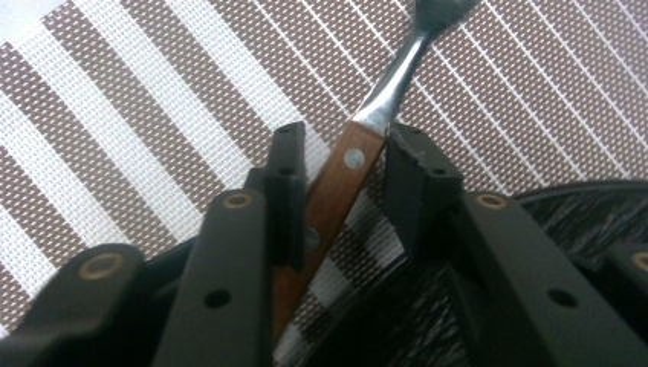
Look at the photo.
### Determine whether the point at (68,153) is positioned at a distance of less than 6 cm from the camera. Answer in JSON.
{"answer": false}

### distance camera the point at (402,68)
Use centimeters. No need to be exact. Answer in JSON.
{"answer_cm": 11}

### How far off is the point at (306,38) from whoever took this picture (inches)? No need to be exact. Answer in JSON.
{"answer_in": 4}

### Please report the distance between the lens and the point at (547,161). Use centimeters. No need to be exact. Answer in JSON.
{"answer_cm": 11}

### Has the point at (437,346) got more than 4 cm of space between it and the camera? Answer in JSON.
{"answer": true}

